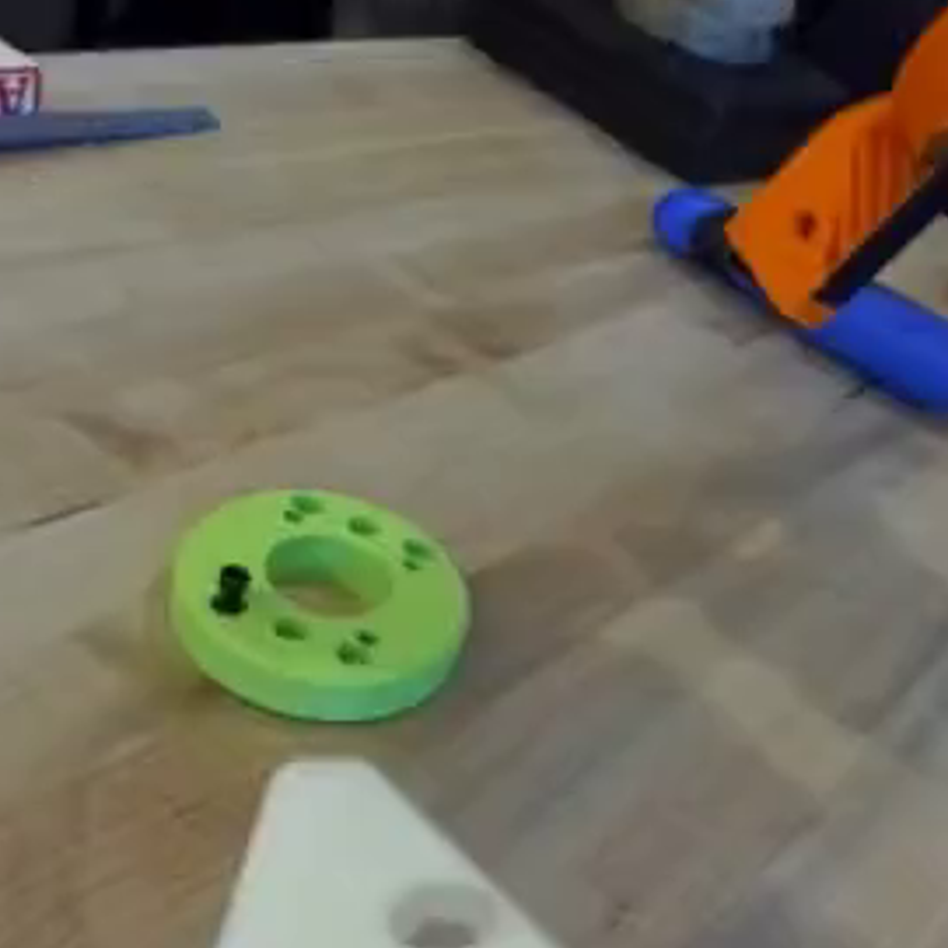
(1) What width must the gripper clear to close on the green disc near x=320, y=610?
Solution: approximately 8.6 cm
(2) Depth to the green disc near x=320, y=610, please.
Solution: approximately 39.3 cm
